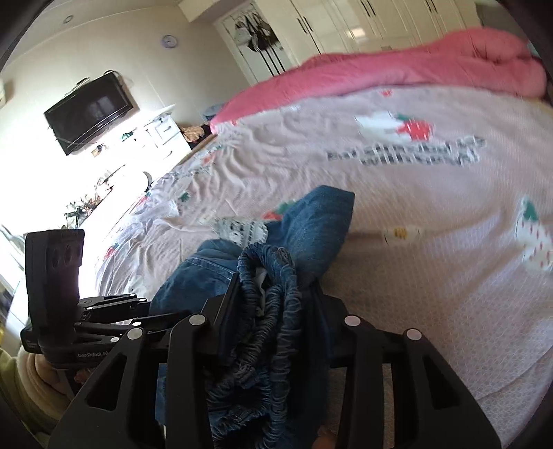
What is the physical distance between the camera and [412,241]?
0.151m

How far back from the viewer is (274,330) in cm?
8.6

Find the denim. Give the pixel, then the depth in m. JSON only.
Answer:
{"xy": [194, 276], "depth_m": 0.165}

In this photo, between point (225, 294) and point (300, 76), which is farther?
point (300, 76)

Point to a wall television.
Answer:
(90,110)

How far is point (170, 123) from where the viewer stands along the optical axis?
149.9cm

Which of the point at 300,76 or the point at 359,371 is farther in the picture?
the point at 300,76

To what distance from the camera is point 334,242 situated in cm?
12.1

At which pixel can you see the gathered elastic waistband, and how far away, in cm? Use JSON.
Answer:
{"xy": [272, 290], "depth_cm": 9.9}

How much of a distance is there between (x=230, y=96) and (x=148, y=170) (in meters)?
1.924

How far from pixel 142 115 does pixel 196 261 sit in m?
2.160

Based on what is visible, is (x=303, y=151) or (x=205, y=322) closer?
(x=205, y=322)

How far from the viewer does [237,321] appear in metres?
0.088

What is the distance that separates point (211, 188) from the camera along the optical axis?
44.2cm

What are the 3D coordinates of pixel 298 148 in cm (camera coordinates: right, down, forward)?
(4.7, -15.2, 38.7)

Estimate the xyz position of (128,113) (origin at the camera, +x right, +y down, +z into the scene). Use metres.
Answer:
(-1.338, -1.048, 1.396)

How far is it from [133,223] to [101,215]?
3.272ft

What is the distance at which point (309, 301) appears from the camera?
93mm

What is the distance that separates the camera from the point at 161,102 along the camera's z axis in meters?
1.733

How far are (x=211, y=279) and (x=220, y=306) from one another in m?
0.074
